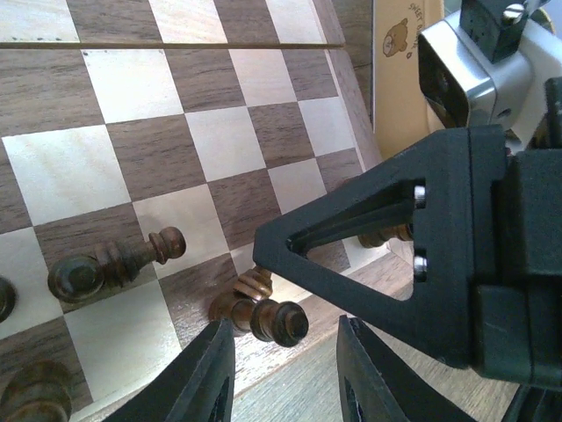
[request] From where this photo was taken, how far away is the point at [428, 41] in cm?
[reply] 13.7cm
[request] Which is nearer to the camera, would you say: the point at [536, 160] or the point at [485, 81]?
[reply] The point at [536, 160]
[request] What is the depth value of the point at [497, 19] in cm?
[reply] 11.1cm
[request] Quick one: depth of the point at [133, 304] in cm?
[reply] 12.0cm
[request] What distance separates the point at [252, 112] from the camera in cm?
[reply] 16.0cm
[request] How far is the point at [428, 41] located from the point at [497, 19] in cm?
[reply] 2.9cm
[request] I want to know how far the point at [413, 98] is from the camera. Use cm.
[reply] 21.8cm
